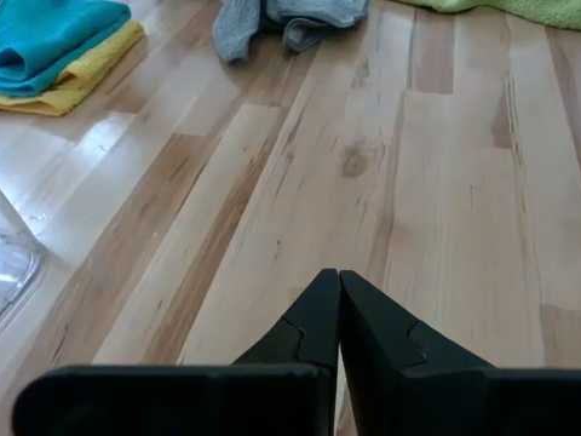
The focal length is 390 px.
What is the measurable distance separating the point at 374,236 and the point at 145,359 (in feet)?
0.497

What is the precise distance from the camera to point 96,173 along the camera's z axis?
0.314 meters

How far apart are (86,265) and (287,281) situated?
0.132 meters

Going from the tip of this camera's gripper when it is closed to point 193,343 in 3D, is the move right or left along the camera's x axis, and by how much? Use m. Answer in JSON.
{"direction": "left", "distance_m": 0.069}

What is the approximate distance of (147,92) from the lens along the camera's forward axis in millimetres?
384

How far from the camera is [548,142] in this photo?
291 millimetres

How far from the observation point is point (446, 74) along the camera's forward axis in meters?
0.362

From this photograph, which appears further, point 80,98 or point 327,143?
point 80,98

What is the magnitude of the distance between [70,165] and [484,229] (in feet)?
1.037

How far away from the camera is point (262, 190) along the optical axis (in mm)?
285

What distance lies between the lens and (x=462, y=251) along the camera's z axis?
0.237 m

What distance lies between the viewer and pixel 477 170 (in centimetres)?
27.9

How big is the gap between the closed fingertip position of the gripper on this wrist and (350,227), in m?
0.151

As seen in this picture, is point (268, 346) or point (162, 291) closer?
point (268, 346)

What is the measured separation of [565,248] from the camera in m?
0.231

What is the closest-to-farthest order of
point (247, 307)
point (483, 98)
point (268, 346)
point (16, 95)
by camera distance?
point (268, 346)
point (247, 307)
point (483, 98)
point (16, 95)

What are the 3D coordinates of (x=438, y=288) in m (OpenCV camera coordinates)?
(0.086, 0.041, 0.223)

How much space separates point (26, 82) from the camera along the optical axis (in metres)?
0.363

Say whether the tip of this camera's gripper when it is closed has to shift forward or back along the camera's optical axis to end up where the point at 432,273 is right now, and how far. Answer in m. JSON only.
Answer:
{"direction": "forward", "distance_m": 0.121}

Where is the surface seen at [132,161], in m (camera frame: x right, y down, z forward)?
(-0.126, -0.045, 0.319)

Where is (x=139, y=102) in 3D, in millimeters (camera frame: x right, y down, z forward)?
(-141, -108, 374)

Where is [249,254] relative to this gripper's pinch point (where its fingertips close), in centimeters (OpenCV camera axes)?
(-4.1, 0.3, 14.2)

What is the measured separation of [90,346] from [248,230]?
0.113 metres

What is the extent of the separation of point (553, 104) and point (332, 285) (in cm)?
33.2

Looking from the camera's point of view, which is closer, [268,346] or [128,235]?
[268,346]

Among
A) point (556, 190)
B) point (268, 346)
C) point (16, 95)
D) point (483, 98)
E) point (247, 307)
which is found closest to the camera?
point (268, 346)

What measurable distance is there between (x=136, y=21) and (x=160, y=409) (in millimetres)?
507
